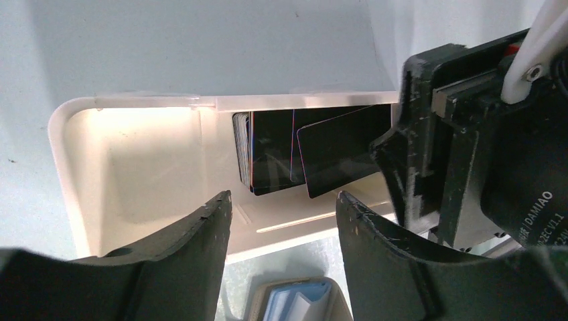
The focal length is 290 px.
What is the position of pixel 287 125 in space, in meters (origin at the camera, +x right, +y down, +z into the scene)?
(0.001, -0.023, 0.191)

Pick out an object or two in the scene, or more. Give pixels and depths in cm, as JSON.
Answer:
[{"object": "white tray", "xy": [134, 174], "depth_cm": 19.0}]

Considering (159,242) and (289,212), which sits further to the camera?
(289,212)

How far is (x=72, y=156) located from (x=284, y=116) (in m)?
0.115

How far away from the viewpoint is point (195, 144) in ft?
0.661

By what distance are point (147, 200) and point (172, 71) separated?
8.9cm

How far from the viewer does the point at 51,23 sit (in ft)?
0.506

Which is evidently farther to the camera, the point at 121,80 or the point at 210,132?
the point at 210,132

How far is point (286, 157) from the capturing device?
0.646 feet

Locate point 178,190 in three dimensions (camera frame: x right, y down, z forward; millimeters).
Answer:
(-77, 21, 205)

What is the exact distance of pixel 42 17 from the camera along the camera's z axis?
0.152m

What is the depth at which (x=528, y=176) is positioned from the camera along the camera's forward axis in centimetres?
9.8

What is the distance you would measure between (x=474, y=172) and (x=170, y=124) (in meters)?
0.172

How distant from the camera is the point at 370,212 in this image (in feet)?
0.364

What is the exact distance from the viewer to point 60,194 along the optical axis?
0.176 metres

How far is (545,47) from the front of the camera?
0.088 m

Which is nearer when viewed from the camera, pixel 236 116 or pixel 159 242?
pixel 159 242

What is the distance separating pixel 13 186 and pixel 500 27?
0.449 m
